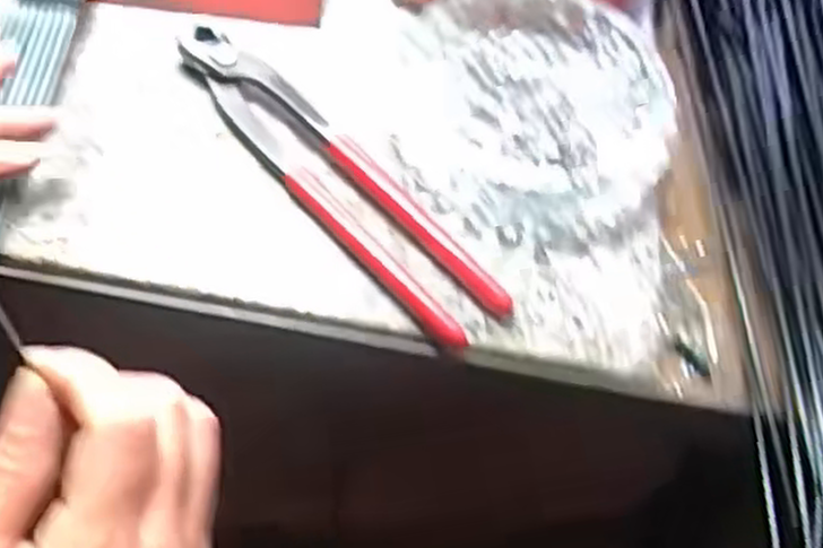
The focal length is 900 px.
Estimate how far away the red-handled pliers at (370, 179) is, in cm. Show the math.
Edge pixels: (177, 45), (466, 336)
Actual size across the view ≈ 18.1 cm
Size in pixels = √((466 - 177)² + (336 - 45)²) = 410 px
Distance = focal length × actual size / size in pixels = 900 × 18.1 / 410 = 39.7 cm
